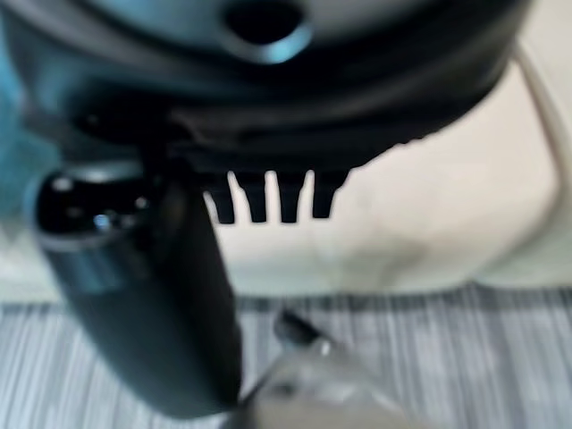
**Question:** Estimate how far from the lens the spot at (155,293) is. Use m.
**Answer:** The distance between the lens and the spot at (155,293) is 0.067 m.

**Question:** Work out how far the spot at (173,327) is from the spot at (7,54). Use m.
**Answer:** The estimated distance from the spot at (7,54) to the spot at (173,327) is 0.067 m.

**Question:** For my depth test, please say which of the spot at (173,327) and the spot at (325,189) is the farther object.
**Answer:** For the spot at (173,327) versus the spot at (325,189), the deeper object is the spot at (325,189).

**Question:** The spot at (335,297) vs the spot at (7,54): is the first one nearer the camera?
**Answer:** no

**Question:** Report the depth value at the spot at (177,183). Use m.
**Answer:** In camera coordinates, the spot at (177,183) has a depth of 0.065 m.

